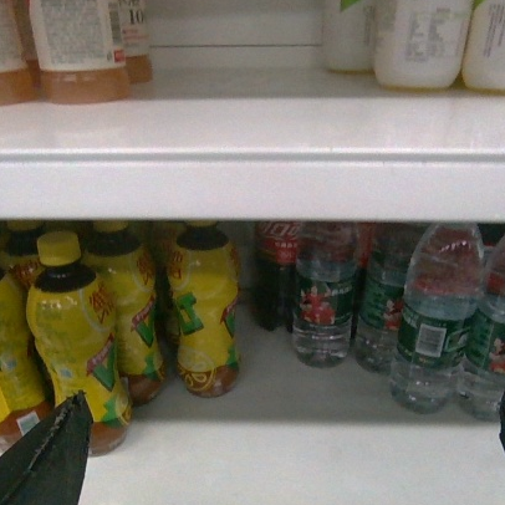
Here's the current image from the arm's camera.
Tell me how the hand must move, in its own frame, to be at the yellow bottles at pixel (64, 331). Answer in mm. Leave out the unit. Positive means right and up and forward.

[-144, -137, 238]

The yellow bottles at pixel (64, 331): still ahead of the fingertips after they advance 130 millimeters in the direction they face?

yes

